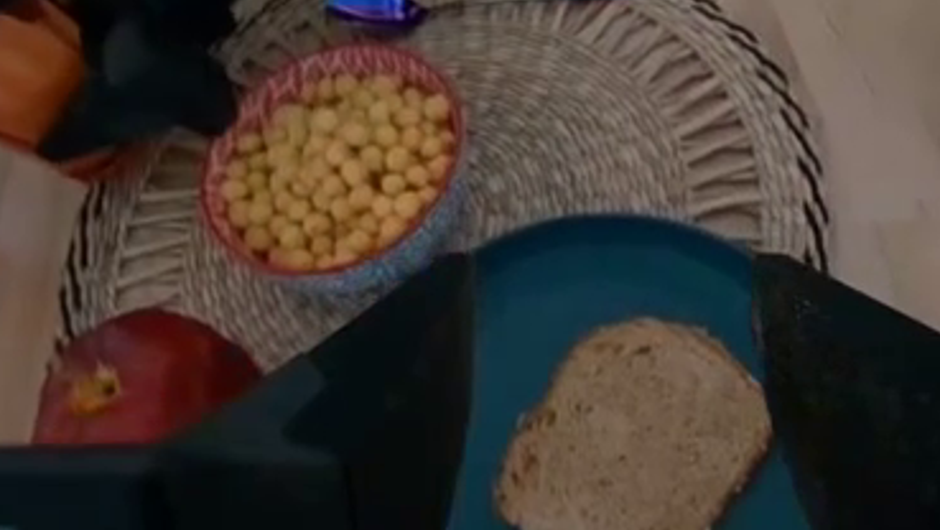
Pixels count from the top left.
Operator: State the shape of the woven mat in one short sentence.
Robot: The woven mat is round.
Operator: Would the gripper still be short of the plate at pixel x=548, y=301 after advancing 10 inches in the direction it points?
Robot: nope
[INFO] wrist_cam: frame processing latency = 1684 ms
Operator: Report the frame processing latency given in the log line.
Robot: 1684 ms
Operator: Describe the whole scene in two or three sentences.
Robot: A round woven mat lies on a pale surface, holding a patterned bowl full of small yellowish balls and a blue plate with a slice of bread. A dark red, round fruit-like object sits at the lower left, and something orange is partly visible at the upper left. Dark gripper parts cover some of the view.
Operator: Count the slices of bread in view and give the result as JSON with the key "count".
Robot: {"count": 1}
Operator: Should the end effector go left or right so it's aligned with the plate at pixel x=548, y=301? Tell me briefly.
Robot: Relative to my fingers, the plate at pixel x=548, y=301 is on my left.
